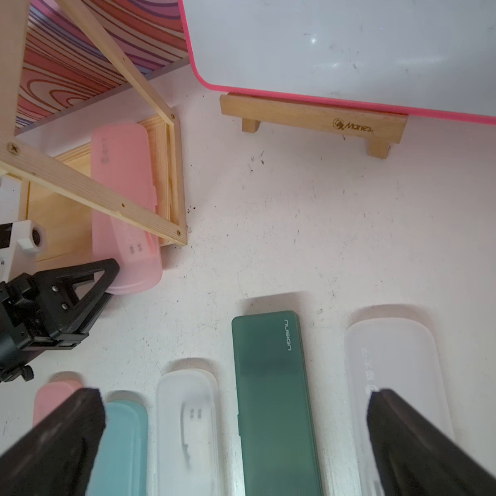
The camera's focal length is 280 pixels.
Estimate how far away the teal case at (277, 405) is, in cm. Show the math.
True span ≈ 7.0 cm
Edges: (238, 410), (309, 402)
Span in the image = √((309 − 238)² + (410 − 402)²) = 71 px
Distance from the camera = focal length × true span ÷ span in the image = 280 × 7.0 ÷ 71 = 27.6 cm
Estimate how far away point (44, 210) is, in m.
0.44
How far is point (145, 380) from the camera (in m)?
0.34
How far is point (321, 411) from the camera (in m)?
0.27
